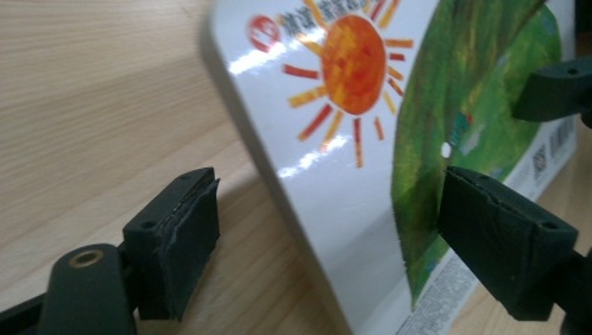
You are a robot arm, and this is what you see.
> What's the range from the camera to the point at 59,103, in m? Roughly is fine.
about 0.11 meters
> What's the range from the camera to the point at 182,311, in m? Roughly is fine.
about 0.07 meters
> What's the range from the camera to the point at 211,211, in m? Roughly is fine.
about 0.09 meters
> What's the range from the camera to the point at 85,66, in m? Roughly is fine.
about 0.12 meters
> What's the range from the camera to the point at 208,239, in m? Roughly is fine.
about 0.09 meters
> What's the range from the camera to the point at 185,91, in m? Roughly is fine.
about 0.13 meters
